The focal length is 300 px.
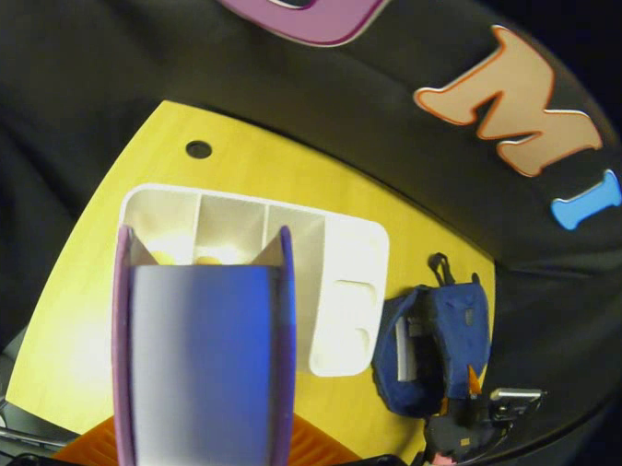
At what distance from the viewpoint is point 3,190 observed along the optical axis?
37.3cm

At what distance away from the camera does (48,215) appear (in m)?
0.54

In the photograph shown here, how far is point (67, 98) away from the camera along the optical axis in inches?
13.55

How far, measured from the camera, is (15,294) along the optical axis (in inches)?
20.56

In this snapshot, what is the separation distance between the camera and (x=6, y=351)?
0.54 m

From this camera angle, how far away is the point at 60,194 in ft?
1.77

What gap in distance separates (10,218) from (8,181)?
4.77 inches

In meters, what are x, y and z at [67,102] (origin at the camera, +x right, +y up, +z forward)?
(-0.394, 0.303, 0.353)

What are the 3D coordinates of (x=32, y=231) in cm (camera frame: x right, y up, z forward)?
(-69.2, 4.0, 50.7)

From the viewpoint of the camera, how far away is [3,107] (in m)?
0.26

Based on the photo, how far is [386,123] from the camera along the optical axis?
1.548 ft

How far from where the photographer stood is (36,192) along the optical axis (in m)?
0.47

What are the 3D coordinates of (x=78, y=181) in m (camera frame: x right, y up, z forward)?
(-0.532, 0.169, 0.539)

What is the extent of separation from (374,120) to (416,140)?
0.09m

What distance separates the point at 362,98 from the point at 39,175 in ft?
2.29
